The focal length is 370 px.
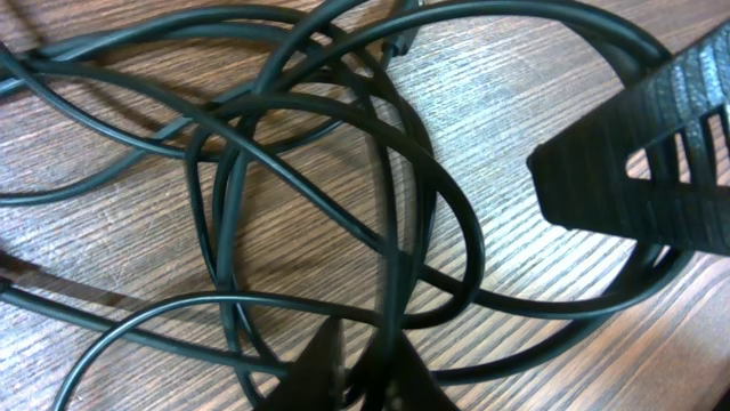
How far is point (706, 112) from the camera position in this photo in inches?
2.14

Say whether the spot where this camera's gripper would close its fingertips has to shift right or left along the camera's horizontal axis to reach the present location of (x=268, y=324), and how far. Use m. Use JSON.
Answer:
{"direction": "left", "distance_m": 0.033}

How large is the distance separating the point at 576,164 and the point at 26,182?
0.435 feet

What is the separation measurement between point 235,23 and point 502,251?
140 mm

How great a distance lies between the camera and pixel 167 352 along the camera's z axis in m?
0.12

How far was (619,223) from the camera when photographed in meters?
0.07

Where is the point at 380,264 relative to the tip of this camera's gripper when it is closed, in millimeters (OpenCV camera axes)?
(7, -11, 48)

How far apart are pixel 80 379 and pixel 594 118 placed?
14.1 centimetres

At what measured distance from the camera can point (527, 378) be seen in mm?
181

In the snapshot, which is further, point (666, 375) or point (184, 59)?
point (666, 375)

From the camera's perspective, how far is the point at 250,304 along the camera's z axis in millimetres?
115

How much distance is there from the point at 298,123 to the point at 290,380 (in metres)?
0.09

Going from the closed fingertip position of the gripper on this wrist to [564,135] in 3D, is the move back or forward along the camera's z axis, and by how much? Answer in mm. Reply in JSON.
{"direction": "back", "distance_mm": 29}

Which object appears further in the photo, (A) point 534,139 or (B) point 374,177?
(A) point 534,139

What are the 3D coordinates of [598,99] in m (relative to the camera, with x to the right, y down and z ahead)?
(0.121, -0.055, 0.190)

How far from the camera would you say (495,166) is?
164 millimetres

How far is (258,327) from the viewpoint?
0.13 meters

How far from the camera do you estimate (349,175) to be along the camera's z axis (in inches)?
5.35

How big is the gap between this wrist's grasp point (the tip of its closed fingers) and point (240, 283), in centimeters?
4.9

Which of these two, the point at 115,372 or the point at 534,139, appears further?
the point at 534,139

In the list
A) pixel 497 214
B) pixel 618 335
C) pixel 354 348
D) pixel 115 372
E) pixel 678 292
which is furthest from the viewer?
pixel 678 292

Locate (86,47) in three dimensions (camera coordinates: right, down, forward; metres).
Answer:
(-0.076, -0.043, 0.100)

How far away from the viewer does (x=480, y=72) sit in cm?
15.8

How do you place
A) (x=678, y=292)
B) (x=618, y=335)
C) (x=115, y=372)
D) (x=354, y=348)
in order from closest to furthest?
(x=115, y=372), (x=354, y=348), (x=618, y=335), (x=678, y=292)

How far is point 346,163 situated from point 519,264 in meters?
0.10

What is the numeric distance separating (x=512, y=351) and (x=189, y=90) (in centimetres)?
17.4

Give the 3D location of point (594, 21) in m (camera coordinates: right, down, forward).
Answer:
(0.040, -0.032, 0.064)
